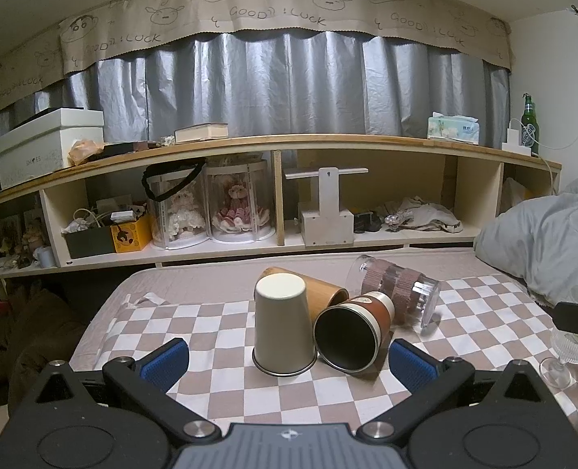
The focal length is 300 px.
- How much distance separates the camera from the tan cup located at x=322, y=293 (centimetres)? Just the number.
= 38.2
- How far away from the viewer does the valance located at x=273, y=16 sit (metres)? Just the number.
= 0.836
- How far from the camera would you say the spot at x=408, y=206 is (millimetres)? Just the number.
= 898
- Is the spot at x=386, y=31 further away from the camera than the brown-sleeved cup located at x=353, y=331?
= Yes.
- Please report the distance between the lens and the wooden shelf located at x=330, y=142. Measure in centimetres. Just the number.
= 72.1
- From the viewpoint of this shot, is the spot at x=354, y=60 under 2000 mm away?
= Yes.
